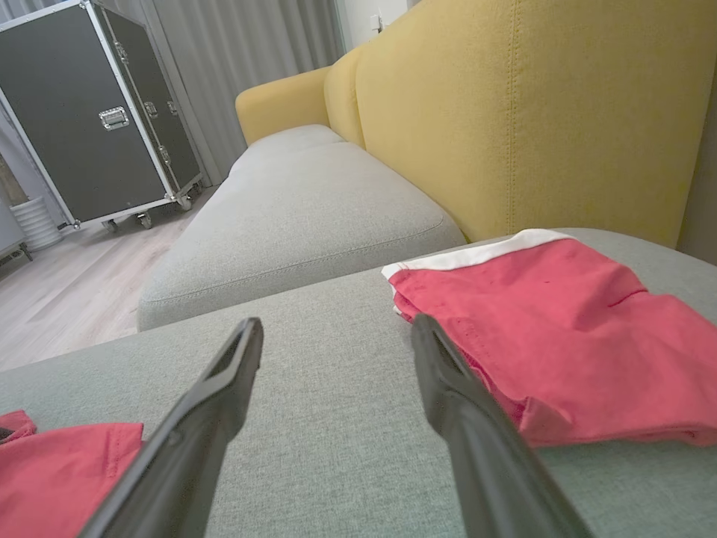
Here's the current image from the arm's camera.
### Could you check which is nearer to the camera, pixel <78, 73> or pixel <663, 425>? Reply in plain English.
The nearer to the camera, of pixel <78, 73> and pixel <663, 425>, is pixel <663, 425>.

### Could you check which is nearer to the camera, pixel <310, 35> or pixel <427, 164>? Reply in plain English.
The nearer to the camera, of pixel <310, 35> and pixel <427, 164>, is pixel <427, 164>.

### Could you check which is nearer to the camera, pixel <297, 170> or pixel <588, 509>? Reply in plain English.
The nearer to the camera, of pixel <297, 170> and pixel <588, 509>, is pixel <588, 509>.

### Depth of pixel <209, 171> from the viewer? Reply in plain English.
Relative to the camera, pixel <209, 171> sits at a depth of 344.1 centimetres.

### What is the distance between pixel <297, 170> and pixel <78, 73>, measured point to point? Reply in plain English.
Going straight from pixel <297, 170> to pixel <78, 73> covers 193.1 centimetres.

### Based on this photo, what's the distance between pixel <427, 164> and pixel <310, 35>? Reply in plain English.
As the crow flies, pixel <427, 164> to pixel <310, 35> is 305.4 centimetres.

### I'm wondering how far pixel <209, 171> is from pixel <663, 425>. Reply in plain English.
The Euclidean distance from pixel <663, 425> to pixel <209, 171> measures 375.6 centimetres.

